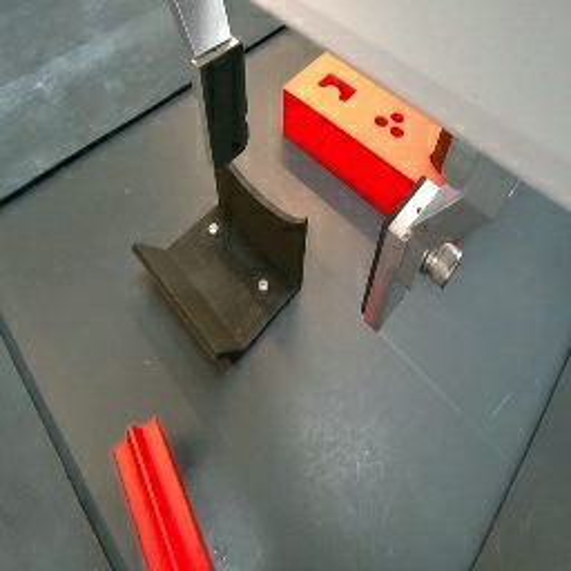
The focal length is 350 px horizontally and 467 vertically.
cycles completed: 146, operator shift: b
Give an estimate of the distance between point (420, 337) and the fixture at (224, 279). Answer in centimetres. about 18.9 cm
Depth reading at point (139, 418), in centimetres? about 28.6 cm
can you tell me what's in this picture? a robot gripper's two fingers are over a grey surface with a black bracket-like holder, an orange and red block with holes in its top, and a long red grooved piece.
What's the depth of point (382, 275) in this frame, in centimetres? about 12.0 cm
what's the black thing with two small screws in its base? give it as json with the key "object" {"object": "bracket-like holder"}
How far away from the viewer does point (420, 337) sit, in centimetres? about 32.2 cm
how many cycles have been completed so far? 146 cycles
